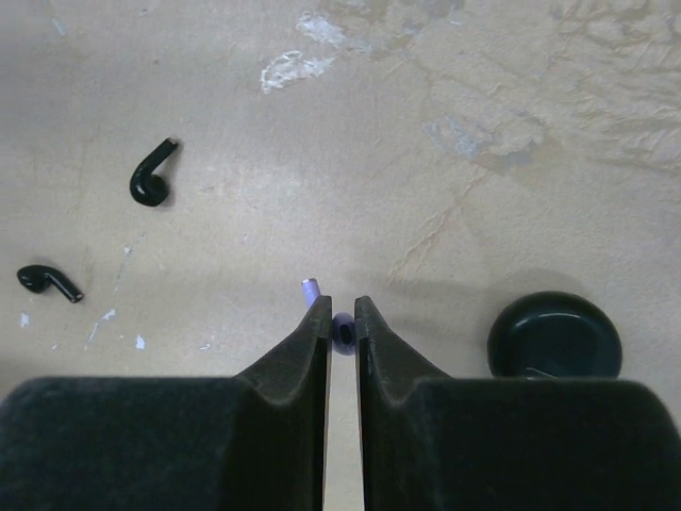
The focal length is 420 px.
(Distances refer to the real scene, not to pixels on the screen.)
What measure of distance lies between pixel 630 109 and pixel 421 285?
105mm

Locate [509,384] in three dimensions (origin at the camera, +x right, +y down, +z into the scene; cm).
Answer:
(1.4, 1.0, 3.5)

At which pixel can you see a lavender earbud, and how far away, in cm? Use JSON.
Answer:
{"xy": [343, 331], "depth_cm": 14.6}

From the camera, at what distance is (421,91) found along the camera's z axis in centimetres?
17.0

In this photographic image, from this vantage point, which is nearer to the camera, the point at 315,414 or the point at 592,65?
the point at 315,414

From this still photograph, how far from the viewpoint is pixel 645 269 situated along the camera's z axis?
16.5 cm

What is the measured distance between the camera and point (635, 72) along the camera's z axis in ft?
0.508

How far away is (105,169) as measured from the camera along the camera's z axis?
0.202 m

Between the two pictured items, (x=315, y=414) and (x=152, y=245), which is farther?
(x=152, y=245)

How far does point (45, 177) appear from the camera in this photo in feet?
0.687

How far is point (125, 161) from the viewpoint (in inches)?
7.86

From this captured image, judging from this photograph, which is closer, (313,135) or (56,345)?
(313,135)

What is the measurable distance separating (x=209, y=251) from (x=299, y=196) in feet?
0.171

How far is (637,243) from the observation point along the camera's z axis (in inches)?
6.44

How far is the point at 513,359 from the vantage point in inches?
6.38

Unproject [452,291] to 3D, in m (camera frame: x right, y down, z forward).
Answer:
(0.045, 0.013, 0.180)

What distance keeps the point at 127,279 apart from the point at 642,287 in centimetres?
23.4

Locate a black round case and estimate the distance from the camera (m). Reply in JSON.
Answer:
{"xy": [553, 336], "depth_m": 0.157}

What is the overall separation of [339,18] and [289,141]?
2.12 inches
